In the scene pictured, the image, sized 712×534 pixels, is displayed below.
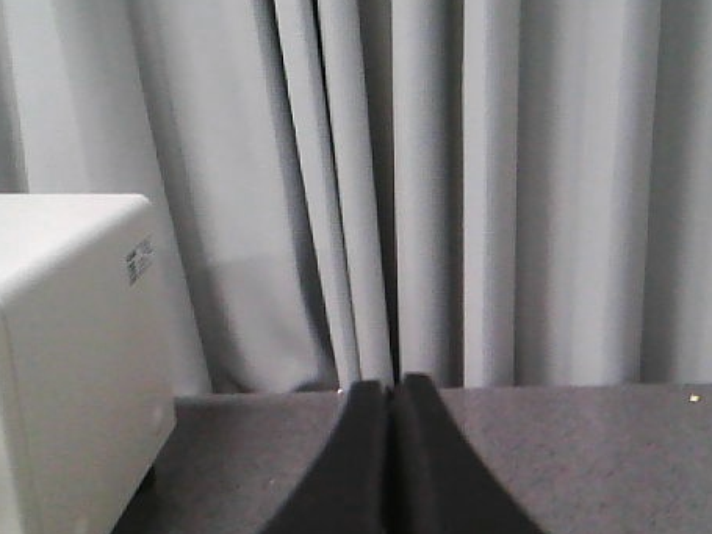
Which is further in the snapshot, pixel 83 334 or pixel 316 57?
pixel 316 57

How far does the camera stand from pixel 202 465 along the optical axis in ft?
1.947

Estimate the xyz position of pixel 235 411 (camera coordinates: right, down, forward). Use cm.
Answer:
(-10.2, 12.2, 66.9)

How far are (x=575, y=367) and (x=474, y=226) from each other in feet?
0.536

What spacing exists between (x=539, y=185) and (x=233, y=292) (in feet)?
0.929

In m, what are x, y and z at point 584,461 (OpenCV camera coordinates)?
(0.167, 0.141, 0.560)

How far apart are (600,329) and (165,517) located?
1.236ft

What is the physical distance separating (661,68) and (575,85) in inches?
2.74

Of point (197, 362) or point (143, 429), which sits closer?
point (143, 429)

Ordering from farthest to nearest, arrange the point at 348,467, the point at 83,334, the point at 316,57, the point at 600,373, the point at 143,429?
the point at 600,373, the point at 316,57, the point at 143,429, the point at 83,334, the point at 348,467

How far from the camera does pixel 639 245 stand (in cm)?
63.2

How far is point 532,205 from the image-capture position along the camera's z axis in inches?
25.01

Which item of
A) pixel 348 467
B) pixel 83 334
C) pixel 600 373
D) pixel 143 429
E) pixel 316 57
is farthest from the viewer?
pixel 600 373

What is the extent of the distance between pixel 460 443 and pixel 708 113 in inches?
22.99

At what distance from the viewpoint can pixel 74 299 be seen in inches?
16.61

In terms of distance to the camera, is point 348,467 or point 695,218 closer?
point 348,467

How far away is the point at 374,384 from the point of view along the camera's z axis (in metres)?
0.111

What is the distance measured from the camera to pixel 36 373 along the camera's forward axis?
1.258 feet

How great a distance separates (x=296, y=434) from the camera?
0.627 meters

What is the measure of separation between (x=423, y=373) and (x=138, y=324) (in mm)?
268

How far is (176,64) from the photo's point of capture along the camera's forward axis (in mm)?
619

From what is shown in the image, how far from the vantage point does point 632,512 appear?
0.501 meters

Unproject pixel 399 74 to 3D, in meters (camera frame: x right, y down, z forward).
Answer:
(0.034, -0.151, 0.594)
